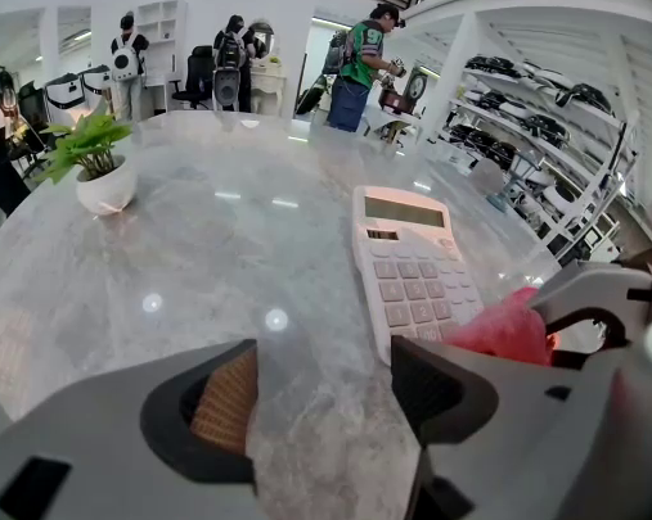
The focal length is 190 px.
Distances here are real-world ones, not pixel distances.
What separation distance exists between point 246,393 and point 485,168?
65.40 inches

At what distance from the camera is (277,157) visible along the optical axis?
274mm

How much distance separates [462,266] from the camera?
172 mm

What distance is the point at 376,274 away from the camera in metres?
0.140

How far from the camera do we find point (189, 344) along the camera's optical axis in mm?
97

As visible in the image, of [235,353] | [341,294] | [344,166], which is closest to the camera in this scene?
[235,353]

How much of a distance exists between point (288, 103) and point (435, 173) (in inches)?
119.25

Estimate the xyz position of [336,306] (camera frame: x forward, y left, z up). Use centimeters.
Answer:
(14.0, -0.8, -3.4)

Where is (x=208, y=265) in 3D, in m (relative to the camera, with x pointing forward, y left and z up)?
(0.132, 0.088, -0.005)

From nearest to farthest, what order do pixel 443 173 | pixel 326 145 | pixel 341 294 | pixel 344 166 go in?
pixel 341 294 < pixel 344 166 < pixel 326 145 < pixel 443 173

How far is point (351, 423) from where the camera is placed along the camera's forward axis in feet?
0.304

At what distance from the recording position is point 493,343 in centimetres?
8.7

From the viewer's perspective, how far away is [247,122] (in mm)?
367

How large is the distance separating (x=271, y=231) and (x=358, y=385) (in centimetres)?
13.8

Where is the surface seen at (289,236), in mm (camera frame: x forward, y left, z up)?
(171, 32, 21)

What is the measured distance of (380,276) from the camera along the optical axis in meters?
0.139

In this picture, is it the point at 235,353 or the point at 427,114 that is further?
the point at 427,114

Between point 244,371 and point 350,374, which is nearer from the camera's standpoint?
point 244,371

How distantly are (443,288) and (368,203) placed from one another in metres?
0.098

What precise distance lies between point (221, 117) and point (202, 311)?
0.491m

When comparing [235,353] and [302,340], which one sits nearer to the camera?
[235,353]

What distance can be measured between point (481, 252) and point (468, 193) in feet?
0.963

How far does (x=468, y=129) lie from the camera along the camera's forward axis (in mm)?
1651
